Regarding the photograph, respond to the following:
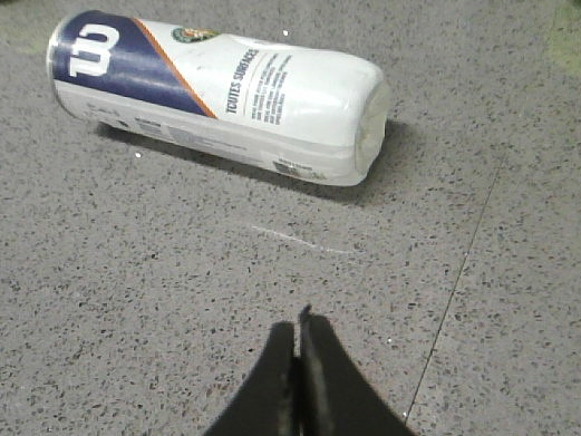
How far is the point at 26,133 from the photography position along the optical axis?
40.9cm

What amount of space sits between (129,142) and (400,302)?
22.1cm

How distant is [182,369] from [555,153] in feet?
0.799

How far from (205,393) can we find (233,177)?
13.9cm

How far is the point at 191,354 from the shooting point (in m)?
0.280

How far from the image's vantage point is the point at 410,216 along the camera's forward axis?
31.2 cm

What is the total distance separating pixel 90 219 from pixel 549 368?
269 millimetres

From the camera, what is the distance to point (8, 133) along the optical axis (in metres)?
0.412

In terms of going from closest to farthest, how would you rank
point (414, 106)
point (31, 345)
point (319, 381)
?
1. point (319, 381)
2. point (31, 345)
3. point (414, 106)

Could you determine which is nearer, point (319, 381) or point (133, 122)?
point (319, 381)

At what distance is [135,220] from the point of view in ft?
1.119

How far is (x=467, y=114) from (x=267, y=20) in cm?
19.4

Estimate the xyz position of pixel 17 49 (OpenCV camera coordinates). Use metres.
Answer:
(-0.238, -0.147, 0.481)

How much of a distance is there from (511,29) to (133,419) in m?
0.357

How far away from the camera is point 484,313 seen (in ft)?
0.886

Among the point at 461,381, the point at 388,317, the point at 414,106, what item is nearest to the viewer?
the point at 461,381

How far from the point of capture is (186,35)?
1.064ft

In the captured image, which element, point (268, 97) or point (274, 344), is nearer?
point (274, 344)

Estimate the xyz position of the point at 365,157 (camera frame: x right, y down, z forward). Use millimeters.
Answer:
(42, -34, 308)

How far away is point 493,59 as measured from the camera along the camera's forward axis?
0.383m

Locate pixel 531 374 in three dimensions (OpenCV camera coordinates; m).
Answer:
(0.108, 0.070, 0.250)

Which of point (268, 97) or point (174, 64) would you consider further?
point (174, 64)

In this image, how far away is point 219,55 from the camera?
30.8 cm
